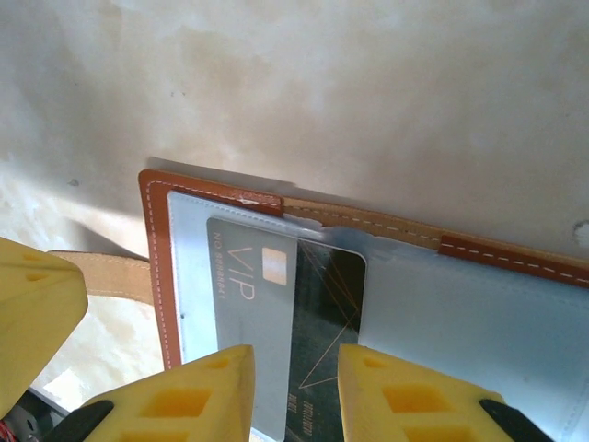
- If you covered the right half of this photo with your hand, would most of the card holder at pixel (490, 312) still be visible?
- no
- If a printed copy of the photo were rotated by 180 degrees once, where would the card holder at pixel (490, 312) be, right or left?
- left
